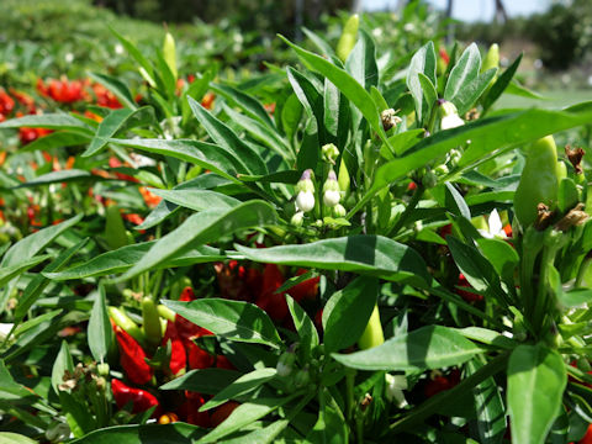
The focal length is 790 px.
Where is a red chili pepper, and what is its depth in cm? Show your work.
Position in the image: (132, 358)
Edges: (116, 326), (144, 382)
Span in pixels = √((144 − 116)² + (382 − 326)²) = 63 px
Real span ≈ 2.8 cm
Depth = focal length × real span ÷ span in pixels = 790 × 2.8 ÷ 63 = 35.1 cm
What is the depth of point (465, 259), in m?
0.290
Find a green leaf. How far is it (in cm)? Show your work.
Position in the image: (348, 258)
Edges: (234, 246), (424, 263)
Span in pixels = √((424 − 234)² + (263 − 246)²) = 191 px
Real span ≈ 6.4 cm
Depth = focal length × real span ÷ span in pixels = 790 × 6.4 ÷ 191 = 26.5 cm
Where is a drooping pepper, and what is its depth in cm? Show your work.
Position in the image: (537, 181)
Edges: (524, 228), (549, 136)
Span in pixels = √((549 − 524)² + (228 − 136)²) = 95 px
Real span ≈ 3.4 cm
Depth = focal length × real span ÷ span in pixels = 790 × 3.4 ÷ 95 = 28.3 cm
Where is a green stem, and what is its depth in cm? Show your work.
Position in the image: (449, 395)
Edges: (391, 432), (508, 357)
Span in pixels = √((508 − 391)² + (432 − 357)²) = 139 px
Real span ≈ 5.1 cm
Depth = focal length × real span ÷ span in pixels = 790 × 5.1 ÷ 139 = 29.0 cm
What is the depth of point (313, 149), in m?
0.321
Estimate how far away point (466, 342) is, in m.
0.265
